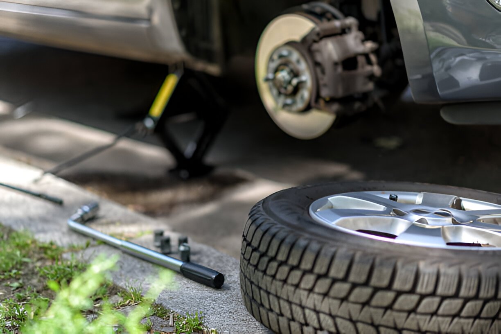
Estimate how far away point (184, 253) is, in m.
2.49
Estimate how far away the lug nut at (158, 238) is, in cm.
263.4
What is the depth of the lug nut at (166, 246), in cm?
258.6
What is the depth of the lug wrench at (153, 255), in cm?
249.5
